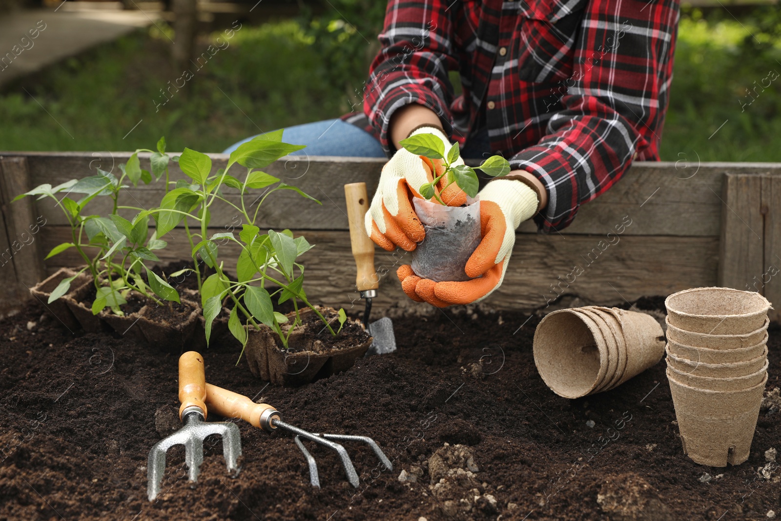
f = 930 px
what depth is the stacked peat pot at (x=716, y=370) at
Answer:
~31.4 in
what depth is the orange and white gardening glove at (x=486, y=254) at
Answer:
~34.6 in
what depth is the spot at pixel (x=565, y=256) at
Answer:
~44.6 in
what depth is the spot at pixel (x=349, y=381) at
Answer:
~35.5 in
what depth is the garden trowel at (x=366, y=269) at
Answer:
~38.7 in
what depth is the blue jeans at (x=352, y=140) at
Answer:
~48.0 in
